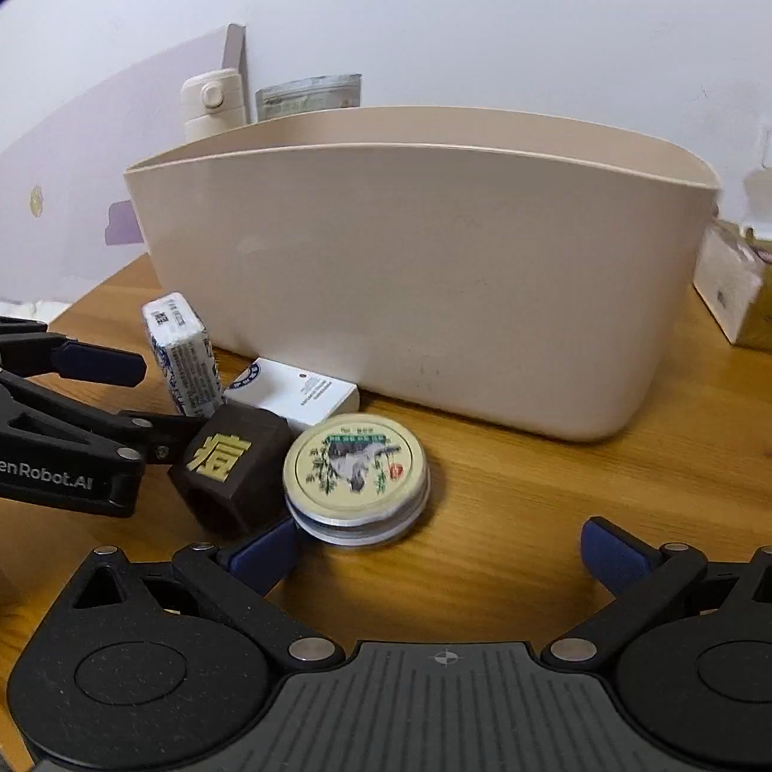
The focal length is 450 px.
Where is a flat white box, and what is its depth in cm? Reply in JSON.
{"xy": [293, 395], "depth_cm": 19.3}
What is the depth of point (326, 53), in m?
0.485
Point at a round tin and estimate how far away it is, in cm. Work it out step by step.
Location: (355, 472)
Edge pixels: (285, 491), (428, 468)
Size in the image = sqrt((428 - 285)^2 + (491 - 468)^2) = 145 px
Physical size: about 5.1 cm
Distance = focal length * physical size / size in the image = 450 * 5.1 / 145 = 15.8 cm
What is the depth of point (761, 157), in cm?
41.3
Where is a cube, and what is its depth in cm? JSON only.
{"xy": [233, 467], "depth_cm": 14.0}
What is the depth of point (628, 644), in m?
0.060
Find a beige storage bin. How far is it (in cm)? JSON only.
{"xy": [426, 268], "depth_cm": 14.2}
